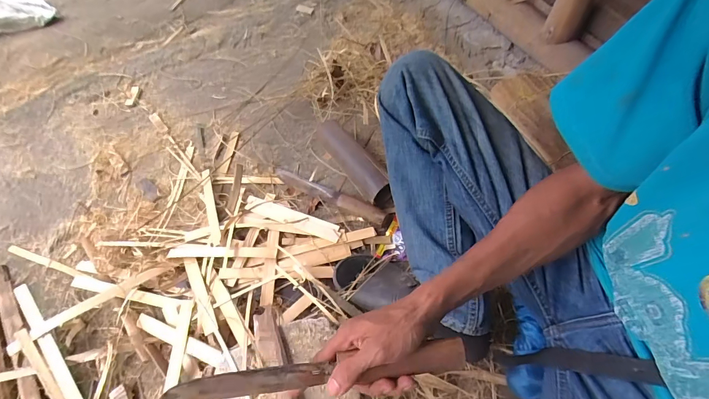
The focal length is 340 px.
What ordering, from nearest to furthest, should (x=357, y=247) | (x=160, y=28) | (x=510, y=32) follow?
(x=357, y=247), (x=510, y=32), (x=160, y=28)

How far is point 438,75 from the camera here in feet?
1.514

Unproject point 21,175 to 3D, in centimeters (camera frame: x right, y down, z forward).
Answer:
(-83.0, -6.0, 85.9)

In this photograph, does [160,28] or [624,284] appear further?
[160,28]

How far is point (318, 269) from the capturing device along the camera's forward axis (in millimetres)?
680

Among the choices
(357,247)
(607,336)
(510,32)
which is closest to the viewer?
(607,336)

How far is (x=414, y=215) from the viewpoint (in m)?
0.537

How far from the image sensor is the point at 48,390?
1.920ft

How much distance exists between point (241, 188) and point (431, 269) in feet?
1.579

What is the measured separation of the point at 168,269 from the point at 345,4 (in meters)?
0.997

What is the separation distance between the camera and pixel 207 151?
2.856 feet

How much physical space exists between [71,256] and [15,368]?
0.228 metres

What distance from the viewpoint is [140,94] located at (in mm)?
989

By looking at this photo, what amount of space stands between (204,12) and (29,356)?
48.61 inches

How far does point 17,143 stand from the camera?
916 mm

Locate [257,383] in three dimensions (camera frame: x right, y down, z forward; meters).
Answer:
(-0.100, 0.190, 0.355)

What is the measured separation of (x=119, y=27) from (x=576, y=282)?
5.392 ft

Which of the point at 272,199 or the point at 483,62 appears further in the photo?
the point at 483,62

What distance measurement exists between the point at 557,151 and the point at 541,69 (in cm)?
21.4

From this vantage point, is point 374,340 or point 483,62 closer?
point 374,340

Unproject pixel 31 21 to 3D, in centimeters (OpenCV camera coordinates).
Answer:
(-118.7, -65.5, 126.6)

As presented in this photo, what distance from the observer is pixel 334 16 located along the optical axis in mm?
1159

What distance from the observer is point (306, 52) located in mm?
1053
